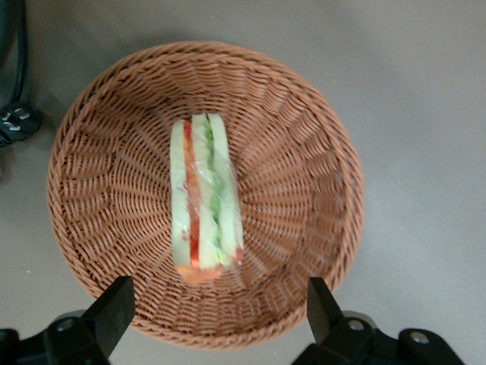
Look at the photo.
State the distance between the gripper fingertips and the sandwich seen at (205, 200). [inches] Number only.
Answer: 3.2
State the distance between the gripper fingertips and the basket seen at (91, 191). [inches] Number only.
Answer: 8.2
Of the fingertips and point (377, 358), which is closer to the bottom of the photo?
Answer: point (377, 358)
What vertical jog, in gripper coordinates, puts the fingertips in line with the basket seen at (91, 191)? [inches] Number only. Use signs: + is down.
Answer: -0.9
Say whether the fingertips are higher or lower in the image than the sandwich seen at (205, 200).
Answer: lower
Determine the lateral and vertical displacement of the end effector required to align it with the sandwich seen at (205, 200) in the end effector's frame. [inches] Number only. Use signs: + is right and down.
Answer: (-0.7, -1.2)
